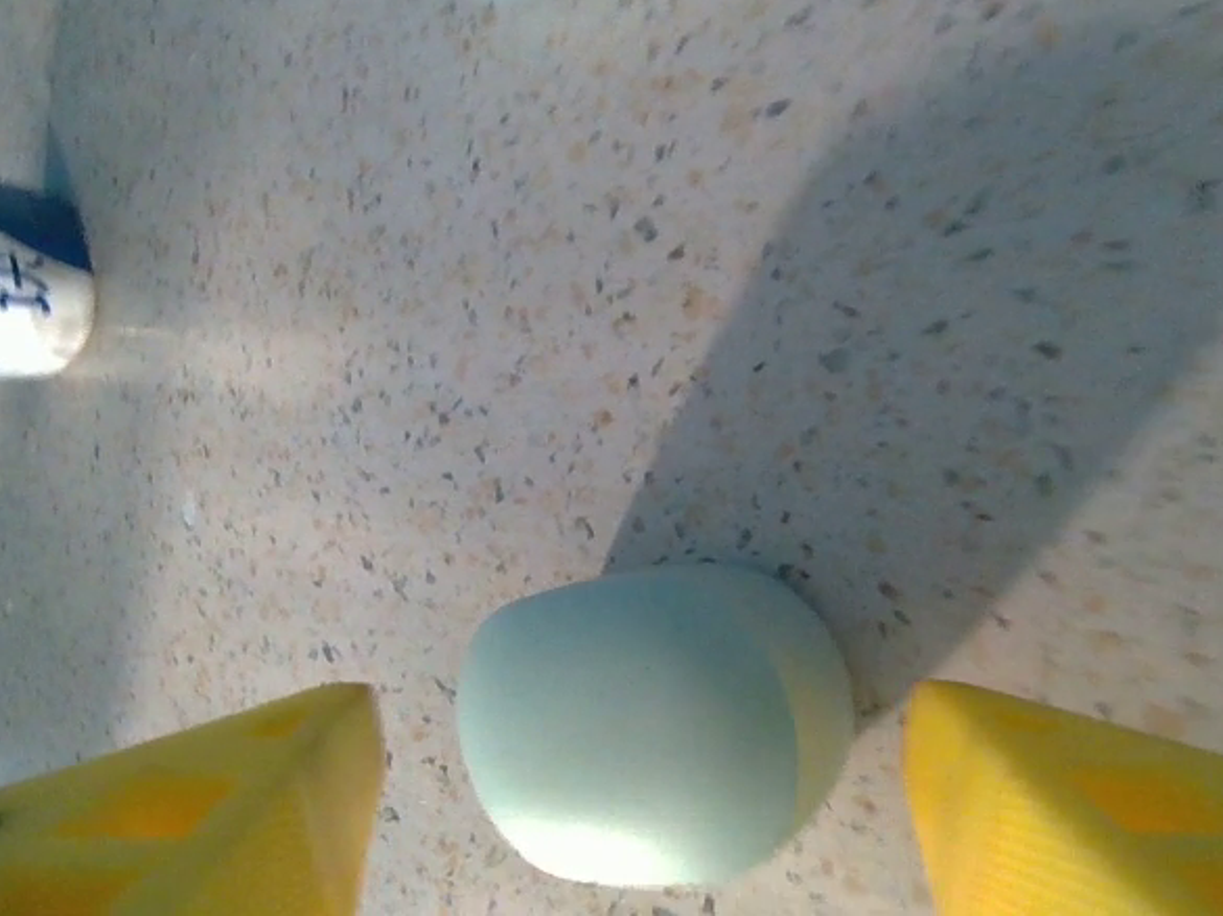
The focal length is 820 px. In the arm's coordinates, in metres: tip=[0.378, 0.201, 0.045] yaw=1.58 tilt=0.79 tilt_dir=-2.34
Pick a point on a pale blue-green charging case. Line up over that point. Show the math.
Pale blue-green charging case: pixel (655, 726)
Spot straight below the gripper: (655, 720)
Offset right in the image ≈ -0.001 m
Offset up in the image ≈ -0.001 m
Image right, in the arm's axes = (cos(yaw), sin(yaw)) = (cos(1.58), sin(1.58)) = (-0.009, 1.000)
Image up, in the arm's axes = (-sin(yaw), cos(yaw)) = (-1.000, -0.009)
Move = offset right * image right + offset up * image up = -0.001 * (-0.009, 1.000) + (-0.001) * (-1.000, -0.009) = (0.001, -0.001) m
Goal = tip + move = (0.378, 0.201) + (0.001, -0.001) = (0.379, 0.200) m
Distance to move = sqrt(0.001^2 + (-0.001)^2) = 0.001 m
Lined up before moving (within 0.02 m)? 0.001 < 0.02, so yes
